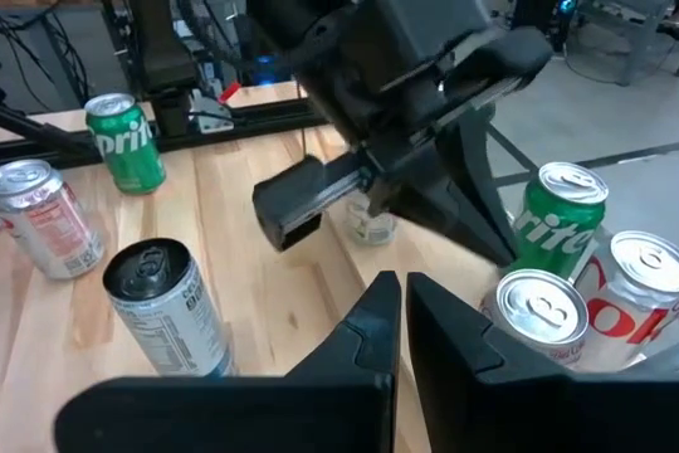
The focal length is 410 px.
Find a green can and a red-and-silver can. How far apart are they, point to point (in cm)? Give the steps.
Green can: at (118, 126), depth ≈ 49.1 cm
Red-and-silver can: at (635, 282), depth ≈ 26.1 cm
Difference in the image plane ≈ 50.2 cm
Depth difference = 49.1 − 26.1 = 23.0 cm
Distance = √(difference in the image plane² + depth difference²) = √(50.2² + 23.0²) = 55.2 cm
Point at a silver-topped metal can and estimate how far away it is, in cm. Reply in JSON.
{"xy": [535, 307], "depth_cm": 24.2}
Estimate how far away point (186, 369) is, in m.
0.309
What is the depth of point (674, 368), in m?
0.204
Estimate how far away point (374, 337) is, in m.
0.069
